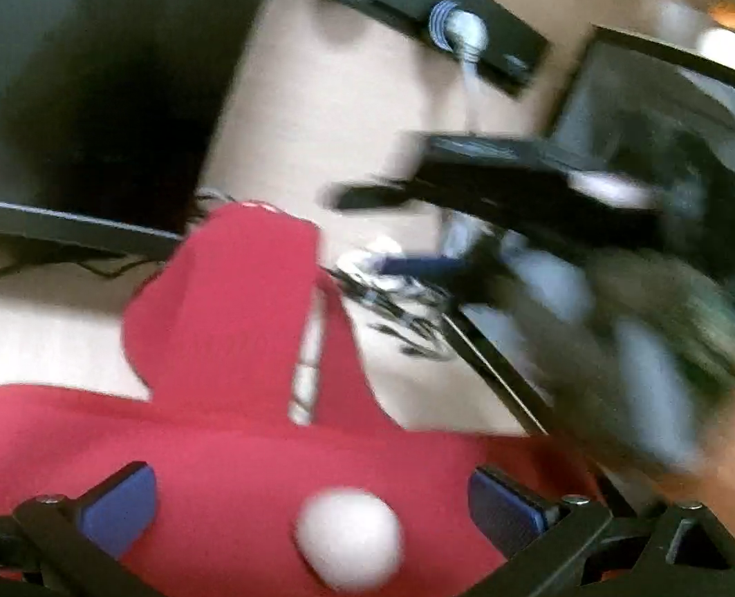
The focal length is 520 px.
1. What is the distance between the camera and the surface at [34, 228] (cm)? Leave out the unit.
24
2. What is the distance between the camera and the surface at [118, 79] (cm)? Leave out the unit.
23
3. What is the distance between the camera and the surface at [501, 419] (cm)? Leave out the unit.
44
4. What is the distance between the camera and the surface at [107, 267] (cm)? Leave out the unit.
37
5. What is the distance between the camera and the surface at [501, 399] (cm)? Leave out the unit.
47
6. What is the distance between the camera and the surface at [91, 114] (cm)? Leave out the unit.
23
